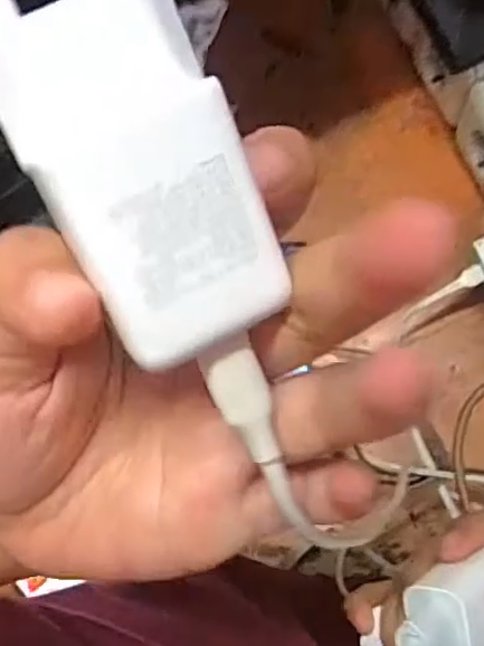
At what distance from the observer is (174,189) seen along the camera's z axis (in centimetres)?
11.8

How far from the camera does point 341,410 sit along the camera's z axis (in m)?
0.141

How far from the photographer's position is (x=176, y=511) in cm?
15.1

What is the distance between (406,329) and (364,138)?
167 mm

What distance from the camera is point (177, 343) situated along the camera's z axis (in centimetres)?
12.4

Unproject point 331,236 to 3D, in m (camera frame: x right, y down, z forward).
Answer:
(0.076, -0.069, 0.614)

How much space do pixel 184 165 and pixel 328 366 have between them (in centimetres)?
4.9

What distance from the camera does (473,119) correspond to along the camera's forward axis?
570mm

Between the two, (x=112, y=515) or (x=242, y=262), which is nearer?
(x=242, y=262)

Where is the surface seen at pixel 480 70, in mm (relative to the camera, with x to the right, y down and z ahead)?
(177, -182, 560)

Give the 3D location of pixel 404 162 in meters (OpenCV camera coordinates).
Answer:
(0.134, -0.128, 0.609)

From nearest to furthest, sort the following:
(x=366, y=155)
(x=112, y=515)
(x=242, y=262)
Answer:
1. (x=242, y=262)
2. (x=112, y=515)
3. (x=366, y=155)

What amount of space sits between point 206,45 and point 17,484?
55.7cm

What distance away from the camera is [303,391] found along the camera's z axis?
142 millimetres

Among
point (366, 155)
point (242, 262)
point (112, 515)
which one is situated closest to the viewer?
point (242, 262)

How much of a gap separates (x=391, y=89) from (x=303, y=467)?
0.553m

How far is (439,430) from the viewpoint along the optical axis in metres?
0.555

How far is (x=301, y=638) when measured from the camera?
0.943ft

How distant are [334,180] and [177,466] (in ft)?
1.608

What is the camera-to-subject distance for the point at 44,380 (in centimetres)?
15.0

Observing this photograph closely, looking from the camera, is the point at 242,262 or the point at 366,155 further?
the point at 366,155

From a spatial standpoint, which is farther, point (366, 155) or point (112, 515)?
point (366, 155)
